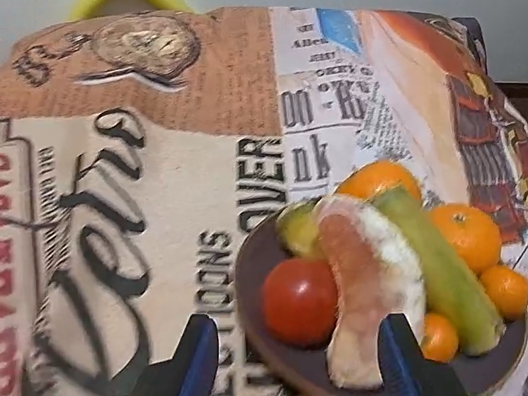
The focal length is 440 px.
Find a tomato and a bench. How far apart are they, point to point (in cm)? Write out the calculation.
Tomato: pixel (300, 300), depth ≈ 22.2 cm
Bench: pixel (73, 211), depth ≈ 27.9 cm
Gap in the image plane ≈ 16.7 cm
Depth gap = 27.9 − 22.2 = 5.7 cm
Straight-line distance = √(gap in the image plane² + depth gap²) = √(16.7² + 5.7²) = 17.6 cm
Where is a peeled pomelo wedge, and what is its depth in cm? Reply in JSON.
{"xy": [371, 282], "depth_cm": 21.9}
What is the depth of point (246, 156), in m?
0.38
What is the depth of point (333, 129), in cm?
41.1
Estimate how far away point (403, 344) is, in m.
0.10
